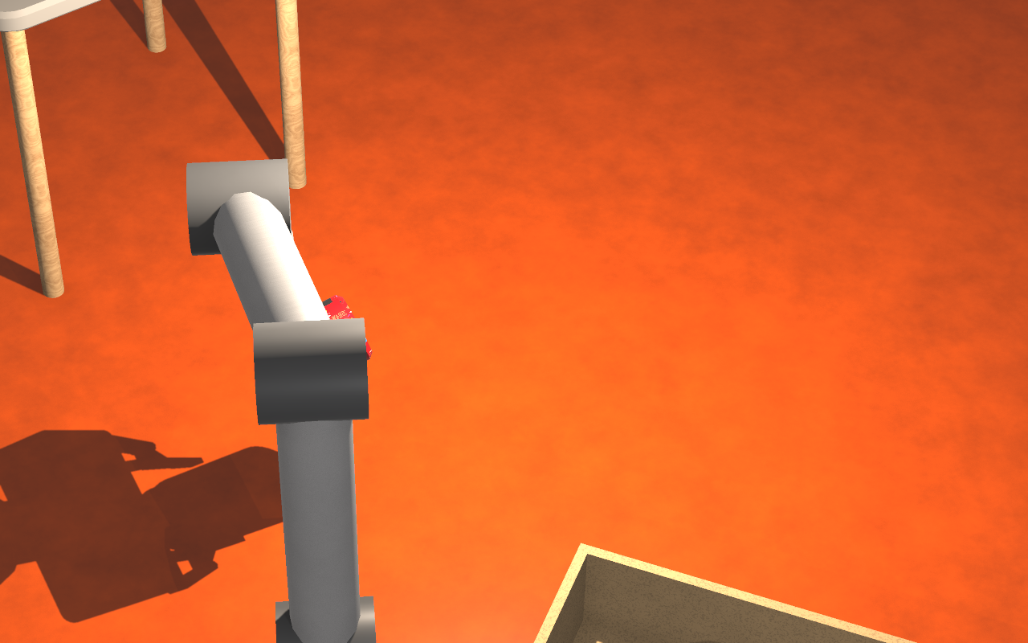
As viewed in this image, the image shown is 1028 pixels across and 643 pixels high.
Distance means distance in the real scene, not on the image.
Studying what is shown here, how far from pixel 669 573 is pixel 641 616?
83 millimetres

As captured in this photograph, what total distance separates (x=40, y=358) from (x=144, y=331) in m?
0.137

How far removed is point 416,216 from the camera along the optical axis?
10.576 ft

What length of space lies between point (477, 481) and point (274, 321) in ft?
2.262

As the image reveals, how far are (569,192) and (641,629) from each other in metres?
0.788

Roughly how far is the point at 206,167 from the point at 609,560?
2.078 ft

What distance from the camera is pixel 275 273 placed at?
7.515 ft

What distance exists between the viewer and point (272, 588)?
2.744 metres

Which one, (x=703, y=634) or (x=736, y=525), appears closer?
(x=703, y=634)

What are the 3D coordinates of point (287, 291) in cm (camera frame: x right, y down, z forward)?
(-21.9, -2.9, 226.5)

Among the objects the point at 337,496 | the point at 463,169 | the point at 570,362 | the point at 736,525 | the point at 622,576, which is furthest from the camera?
the point at 463,169

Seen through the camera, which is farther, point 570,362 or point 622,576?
point 570,362

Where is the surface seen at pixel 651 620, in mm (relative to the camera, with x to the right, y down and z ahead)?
(156, 340, 2672)

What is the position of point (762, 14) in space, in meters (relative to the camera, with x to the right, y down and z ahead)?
(0.378, -0.467, 3.576)

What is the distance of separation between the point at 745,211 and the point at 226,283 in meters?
0.719

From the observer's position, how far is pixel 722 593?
2597 mm

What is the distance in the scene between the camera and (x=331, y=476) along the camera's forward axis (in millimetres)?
2274

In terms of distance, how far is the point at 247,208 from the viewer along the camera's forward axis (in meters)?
2.387

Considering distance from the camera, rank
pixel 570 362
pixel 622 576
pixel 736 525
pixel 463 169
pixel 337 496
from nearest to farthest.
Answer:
pixel 337 496, pixel 622 576, pixel 736 525, pixel 570 362, pixel 463 169

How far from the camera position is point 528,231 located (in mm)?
3205

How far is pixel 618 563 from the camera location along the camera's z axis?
2.626m

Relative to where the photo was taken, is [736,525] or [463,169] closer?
[736,525]

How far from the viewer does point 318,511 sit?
230.4cm
